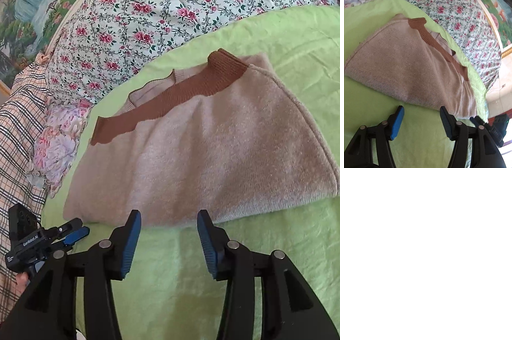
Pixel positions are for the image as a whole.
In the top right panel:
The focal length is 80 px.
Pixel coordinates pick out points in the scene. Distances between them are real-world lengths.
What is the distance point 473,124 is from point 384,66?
0.39 m

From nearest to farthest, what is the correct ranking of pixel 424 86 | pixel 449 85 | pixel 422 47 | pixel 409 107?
pixel 409 107, pixel 424 86, pixel 422 47, pixel 449 85

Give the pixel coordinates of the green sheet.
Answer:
[352, 103]

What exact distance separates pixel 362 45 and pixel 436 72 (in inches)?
6.08

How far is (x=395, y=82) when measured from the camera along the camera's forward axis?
0.11m

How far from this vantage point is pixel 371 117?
0.230ft

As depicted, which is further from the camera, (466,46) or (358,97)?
(466,46)

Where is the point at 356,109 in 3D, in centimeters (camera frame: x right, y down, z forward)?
(-8.0, 2.9, 6.0)

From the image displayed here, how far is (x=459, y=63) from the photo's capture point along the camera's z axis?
412mm

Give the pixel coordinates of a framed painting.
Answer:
(506, 22)

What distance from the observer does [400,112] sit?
0.09 metres

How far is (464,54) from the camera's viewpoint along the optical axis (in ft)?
1.71

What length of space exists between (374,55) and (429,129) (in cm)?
15.4

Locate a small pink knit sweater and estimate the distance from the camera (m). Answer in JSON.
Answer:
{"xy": [404, 64], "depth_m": 0.129}

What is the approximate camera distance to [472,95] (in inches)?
14.15

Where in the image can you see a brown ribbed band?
(431,38)

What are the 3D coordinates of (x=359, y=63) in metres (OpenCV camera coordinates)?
(-0.093, -0.029, 0.078)

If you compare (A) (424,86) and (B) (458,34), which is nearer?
(A) (424,86)

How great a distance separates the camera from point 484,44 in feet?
1.47

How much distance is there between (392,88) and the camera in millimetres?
104

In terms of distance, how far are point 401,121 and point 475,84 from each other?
64.5 centimetres
